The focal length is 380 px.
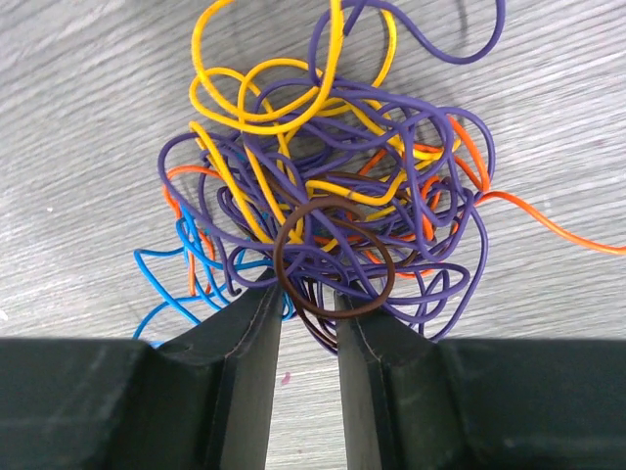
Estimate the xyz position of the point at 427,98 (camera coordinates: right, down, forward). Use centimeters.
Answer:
(3.6, -4.3, 12.0)

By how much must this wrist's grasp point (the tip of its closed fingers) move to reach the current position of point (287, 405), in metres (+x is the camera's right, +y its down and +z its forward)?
(-0.012, 0.075, 0.057)

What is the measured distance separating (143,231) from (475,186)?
13.1cm

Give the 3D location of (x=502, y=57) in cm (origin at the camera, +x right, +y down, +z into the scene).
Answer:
(5.6, -5.2, 11.2)

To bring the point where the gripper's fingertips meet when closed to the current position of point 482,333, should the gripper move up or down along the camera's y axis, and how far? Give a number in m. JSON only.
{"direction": "down", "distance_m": 0.025}

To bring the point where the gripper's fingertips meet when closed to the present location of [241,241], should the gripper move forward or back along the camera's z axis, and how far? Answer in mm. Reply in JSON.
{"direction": "back", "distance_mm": 30}

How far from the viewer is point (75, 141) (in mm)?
142

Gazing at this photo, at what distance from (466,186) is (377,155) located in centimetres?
3.3

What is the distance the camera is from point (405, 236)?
0.433 ft

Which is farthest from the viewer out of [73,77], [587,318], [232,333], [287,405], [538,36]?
[287,405]

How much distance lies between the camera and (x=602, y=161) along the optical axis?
12.4 cm

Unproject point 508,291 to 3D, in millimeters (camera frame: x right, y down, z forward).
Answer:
(78, 23, 153)

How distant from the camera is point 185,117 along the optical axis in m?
0.132

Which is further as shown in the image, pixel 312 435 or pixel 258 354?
pixel 312 435

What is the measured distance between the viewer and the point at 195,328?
91 millimetres

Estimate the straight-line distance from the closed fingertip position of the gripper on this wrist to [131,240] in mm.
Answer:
78

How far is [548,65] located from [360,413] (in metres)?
0.111

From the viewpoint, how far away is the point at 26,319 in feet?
0.643

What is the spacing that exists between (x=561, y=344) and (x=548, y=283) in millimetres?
133

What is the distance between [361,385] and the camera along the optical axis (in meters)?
0.069

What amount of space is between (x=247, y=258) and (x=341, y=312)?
69 millimetres

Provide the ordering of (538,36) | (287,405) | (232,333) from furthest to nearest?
(287,405) → (538,36) → (232,333)

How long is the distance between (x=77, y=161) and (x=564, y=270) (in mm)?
192

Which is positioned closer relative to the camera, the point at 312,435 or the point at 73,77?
the point at 73,77

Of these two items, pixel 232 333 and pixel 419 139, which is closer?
pixel 232 333

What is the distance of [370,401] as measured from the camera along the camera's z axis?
58 mm

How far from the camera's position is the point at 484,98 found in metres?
0.118
